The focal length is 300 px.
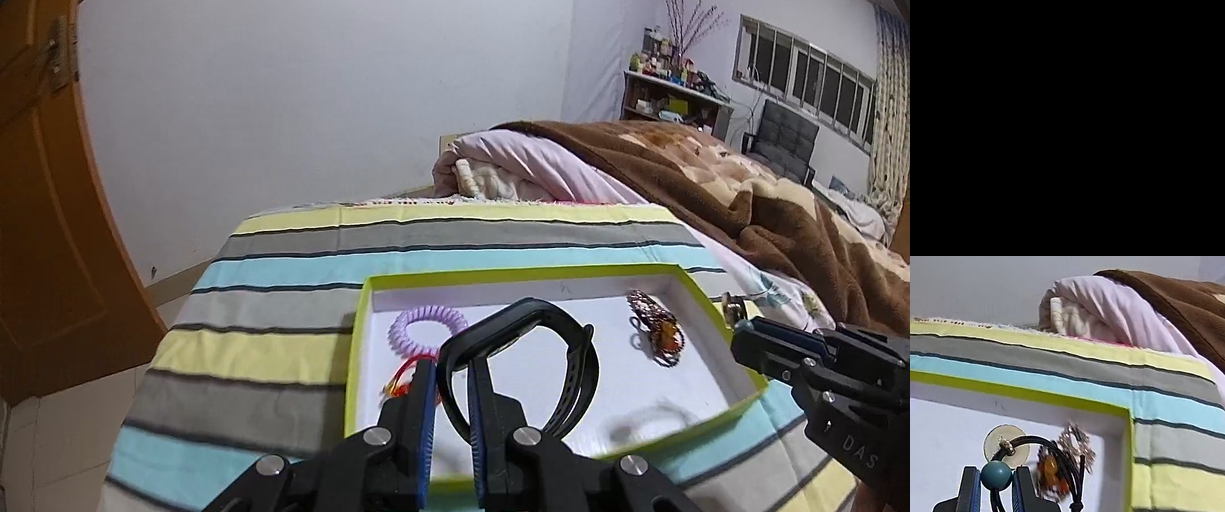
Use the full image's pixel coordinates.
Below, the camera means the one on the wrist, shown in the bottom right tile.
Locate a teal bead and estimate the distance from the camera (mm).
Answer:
[996,475], 112 mm

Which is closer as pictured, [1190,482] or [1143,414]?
[1190,482]

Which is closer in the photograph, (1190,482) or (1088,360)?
(1190,482)

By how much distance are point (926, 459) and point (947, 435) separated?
3.3 cm

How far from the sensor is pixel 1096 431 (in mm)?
266

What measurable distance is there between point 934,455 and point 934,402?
70 millimetres

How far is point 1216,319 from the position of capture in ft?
1.82

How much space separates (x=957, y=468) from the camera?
0.716 feet

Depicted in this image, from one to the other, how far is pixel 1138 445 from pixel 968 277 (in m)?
1.18

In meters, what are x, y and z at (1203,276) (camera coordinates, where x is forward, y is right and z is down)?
(1.670, 0.879, -0.655)

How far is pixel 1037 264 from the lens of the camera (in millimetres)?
1289

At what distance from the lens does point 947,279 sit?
1.18 meters

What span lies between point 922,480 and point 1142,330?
44.1 cm

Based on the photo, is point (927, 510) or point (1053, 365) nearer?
point (927, 510)

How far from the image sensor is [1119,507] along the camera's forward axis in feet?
0.66

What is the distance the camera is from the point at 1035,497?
0.314 feet

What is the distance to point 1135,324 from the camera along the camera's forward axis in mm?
542

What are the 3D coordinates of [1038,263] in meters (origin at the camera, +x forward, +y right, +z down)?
(1.287, -0.112, -0.543)
